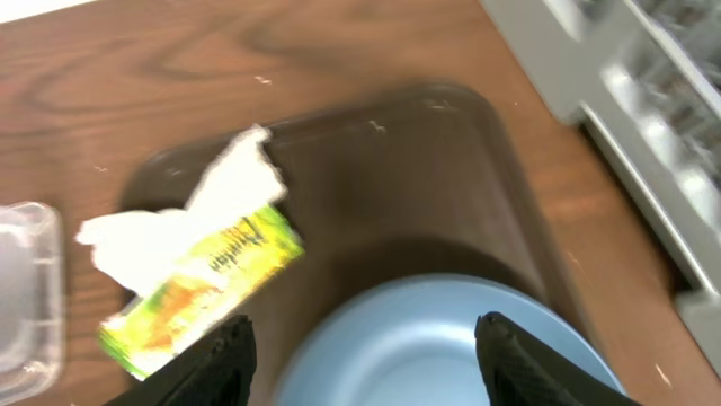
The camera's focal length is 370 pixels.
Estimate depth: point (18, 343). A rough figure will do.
That's 253mm.

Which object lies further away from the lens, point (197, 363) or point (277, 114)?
The more distant is point (277, 114).

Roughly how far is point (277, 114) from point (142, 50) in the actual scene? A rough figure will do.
roughly 153mm

